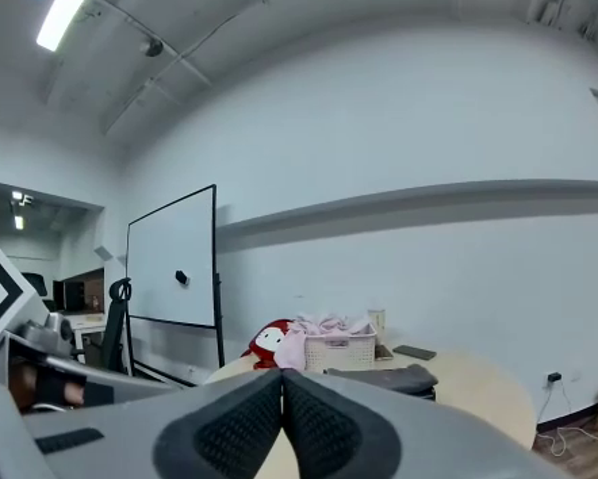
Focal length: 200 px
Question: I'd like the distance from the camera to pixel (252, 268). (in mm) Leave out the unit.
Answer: 1334

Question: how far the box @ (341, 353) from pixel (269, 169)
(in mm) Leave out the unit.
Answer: 1094

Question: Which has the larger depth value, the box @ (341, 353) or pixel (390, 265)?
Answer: pixel (390, 265)

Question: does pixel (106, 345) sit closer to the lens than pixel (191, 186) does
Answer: Yes

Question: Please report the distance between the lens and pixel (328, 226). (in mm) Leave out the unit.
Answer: 1194

